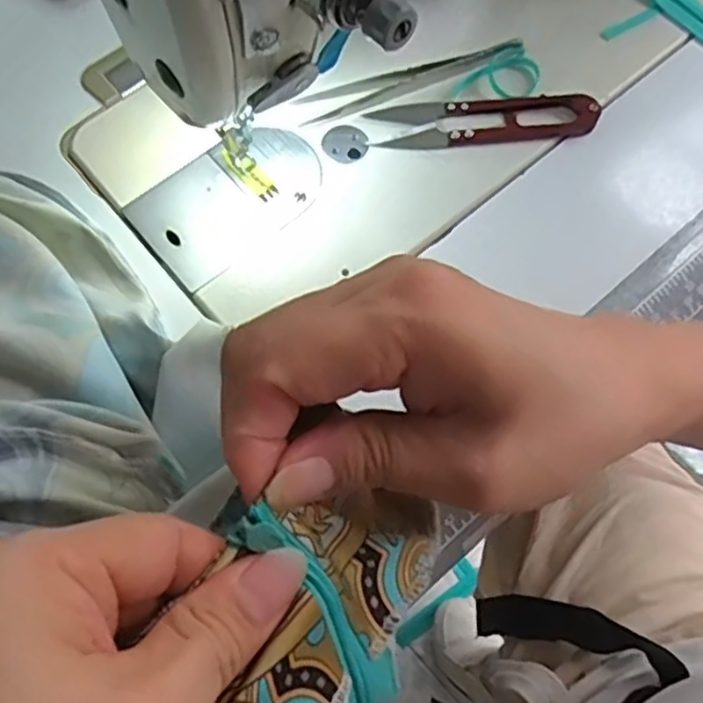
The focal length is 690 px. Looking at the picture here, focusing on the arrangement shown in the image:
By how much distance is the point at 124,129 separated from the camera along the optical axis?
1.206 ft

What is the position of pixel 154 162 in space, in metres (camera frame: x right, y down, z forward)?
(-0.103, -0.099, 0.359)

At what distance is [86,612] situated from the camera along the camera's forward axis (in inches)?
6.06

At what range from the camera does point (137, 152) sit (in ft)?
1.188

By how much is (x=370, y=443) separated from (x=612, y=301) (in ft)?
0.608

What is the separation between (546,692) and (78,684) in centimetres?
38.1

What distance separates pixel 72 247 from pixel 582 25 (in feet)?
1.008

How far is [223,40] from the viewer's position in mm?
228

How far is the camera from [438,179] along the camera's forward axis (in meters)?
0.356

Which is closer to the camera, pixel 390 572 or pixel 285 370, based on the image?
pixel 285 370

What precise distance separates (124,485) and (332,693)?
11.4cm

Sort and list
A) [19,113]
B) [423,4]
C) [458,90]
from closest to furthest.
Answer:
[458,90] < [423,4] < [19,113]

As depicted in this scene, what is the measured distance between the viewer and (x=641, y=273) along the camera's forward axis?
1.082 ft

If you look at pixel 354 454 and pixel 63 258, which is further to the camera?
pixel 63 258

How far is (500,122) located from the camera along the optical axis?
364mm

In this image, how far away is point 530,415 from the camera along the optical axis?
6.92 inches

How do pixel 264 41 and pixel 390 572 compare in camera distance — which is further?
pixel 264 41

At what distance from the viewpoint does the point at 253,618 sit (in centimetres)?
17.3

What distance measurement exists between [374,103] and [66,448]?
9.29 inches

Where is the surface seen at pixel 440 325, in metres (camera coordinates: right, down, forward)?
(0.022, -0.006, 0.170)

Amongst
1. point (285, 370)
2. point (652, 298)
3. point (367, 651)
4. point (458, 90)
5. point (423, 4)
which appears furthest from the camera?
point (423, 4)

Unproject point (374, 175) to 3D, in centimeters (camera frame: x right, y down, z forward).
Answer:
(1.2, -9.1, 35.6)

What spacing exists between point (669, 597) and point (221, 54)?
0.461 metres
